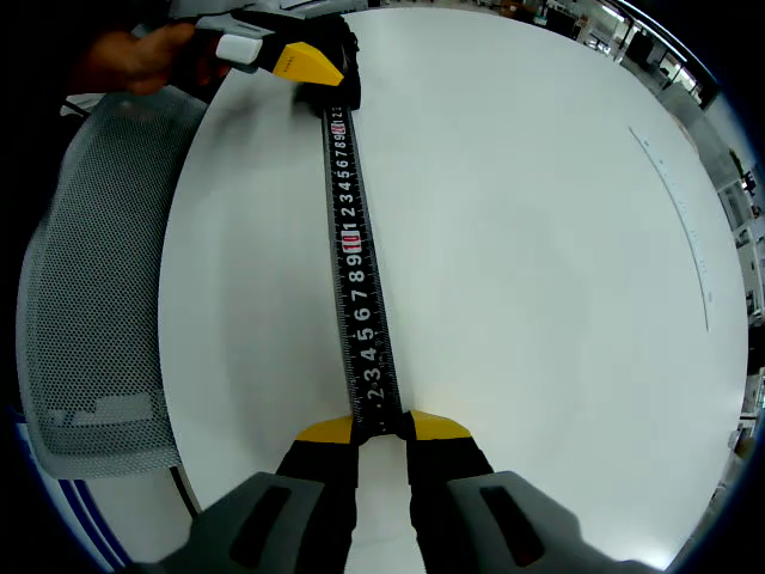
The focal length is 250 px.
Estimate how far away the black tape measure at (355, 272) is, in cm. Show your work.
Physical span ≈ 2.2 cm
Endpoints: (333, 276), (377, 270)
Apparent span = √((377 − 333)² + (276 − 270)²) = 44 px
Depth = focal length × physical span / apparent span = 250 × 2.2 / 44 = 12.5 cm
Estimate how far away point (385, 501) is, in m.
0.114
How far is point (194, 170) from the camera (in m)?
0.177
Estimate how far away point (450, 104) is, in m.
0.169
